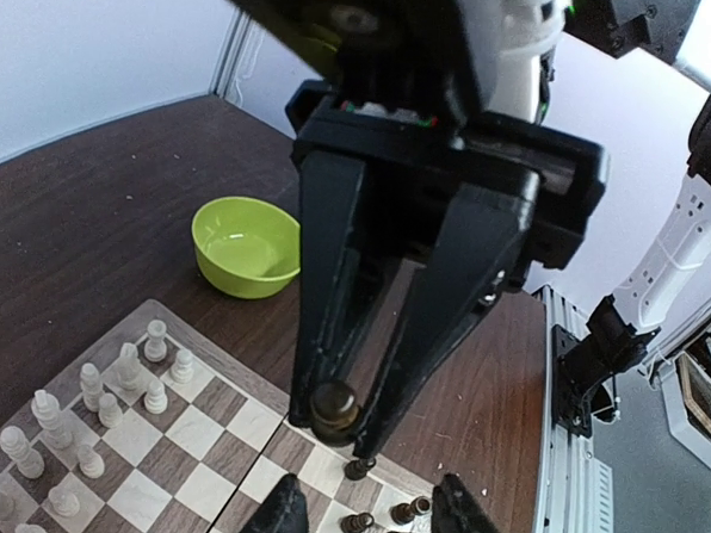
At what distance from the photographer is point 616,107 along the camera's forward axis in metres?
0.506

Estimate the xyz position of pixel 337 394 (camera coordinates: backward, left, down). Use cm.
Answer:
(-9.3, 0.5, 3.1)

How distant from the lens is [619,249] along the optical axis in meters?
0.597

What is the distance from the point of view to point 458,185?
0.099 m

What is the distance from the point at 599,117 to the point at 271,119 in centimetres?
57.6

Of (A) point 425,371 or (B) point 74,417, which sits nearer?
(A) point 425,371

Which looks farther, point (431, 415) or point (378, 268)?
point (431, 415)

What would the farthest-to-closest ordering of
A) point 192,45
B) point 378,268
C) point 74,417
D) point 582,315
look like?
point 582,315, point 192,45, point 74,417, point 378,268

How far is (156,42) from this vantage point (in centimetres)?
50.0

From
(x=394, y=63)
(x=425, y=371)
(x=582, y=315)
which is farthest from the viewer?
(x=582, y=315)

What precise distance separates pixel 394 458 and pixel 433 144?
287mm

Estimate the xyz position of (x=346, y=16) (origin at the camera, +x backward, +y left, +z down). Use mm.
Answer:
(-50, 2, -36)

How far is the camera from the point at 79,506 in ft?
0.541

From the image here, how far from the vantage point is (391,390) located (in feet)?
0.324

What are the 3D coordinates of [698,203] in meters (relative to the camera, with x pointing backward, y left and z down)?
(-0.284, -0.326, -0.065)

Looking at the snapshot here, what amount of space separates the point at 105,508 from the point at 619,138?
2.461 feet

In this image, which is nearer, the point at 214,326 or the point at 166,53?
the point at 214,326

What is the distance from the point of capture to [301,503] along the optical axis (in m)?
0.083

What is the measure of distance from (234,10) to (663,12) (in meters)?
0.701

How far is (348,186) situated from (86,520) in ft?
0.763

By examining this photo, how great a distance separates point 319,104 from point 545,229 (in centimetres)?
8.1

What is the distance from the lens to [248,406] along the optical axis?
268 millimetres

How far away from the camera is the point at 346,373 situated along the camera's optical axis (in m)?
0.132
